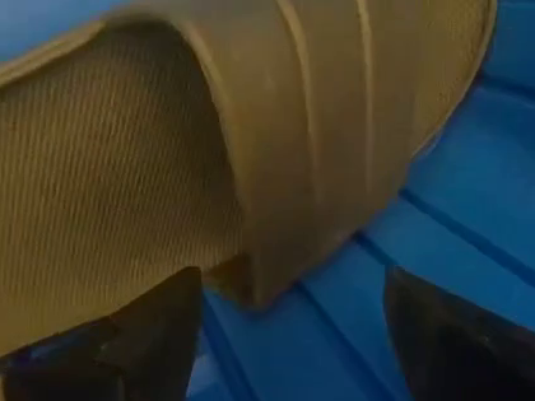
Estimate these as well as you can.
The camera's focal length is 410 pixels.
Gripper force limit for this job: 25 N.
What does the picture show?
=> A tan slide sandal with a wide strap lies on a blue grooved surface, with dark gripper fingers at the bottom edge.
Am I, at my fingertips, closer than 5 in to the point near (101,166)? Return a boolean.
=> true
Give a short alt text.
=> Tan slide sandal on blue surface
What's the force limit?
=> 25 N
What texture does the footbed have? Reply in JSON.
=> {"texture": "fine ridges"}
